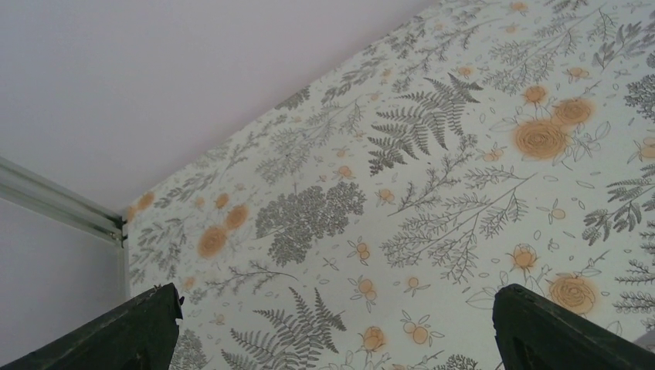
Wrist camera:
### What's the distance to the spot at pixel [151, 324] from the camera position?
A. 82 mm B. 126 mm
A. 82 mm

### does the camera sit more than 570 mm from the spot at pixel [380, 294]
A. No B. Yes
A. No

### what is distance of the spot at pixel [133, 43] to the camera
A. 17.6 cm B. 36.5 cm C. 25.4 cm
B. 36.5 cm

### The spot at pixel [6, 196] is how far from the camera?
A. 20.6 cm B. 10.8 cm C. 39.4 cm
C. 39.4 cm

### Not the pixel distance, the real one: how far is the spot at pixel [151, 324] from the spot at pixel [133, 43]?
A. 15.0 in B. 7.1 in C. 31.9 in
A. 15.0 in

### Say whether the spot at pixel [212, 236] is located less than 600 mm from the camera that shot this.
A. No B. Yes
B. Yes

